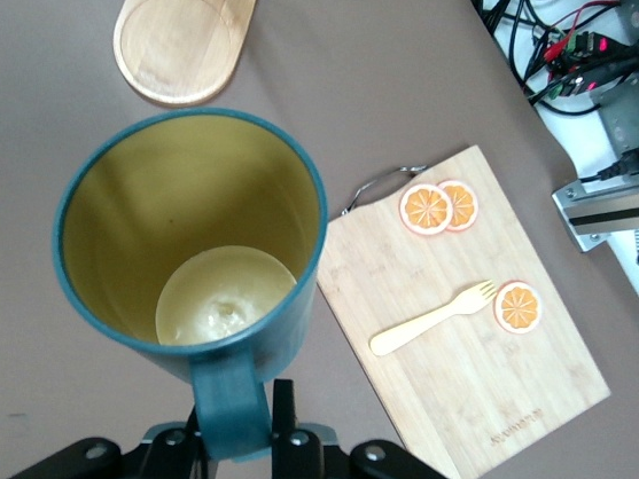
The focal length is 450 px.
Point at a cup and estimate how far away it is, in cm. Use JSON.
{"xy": [192, 181], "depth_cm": 17.1}
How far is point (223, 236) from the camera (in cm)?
20.5
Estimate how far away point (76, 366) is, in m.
0.474
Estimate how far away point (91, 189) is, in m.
0.146
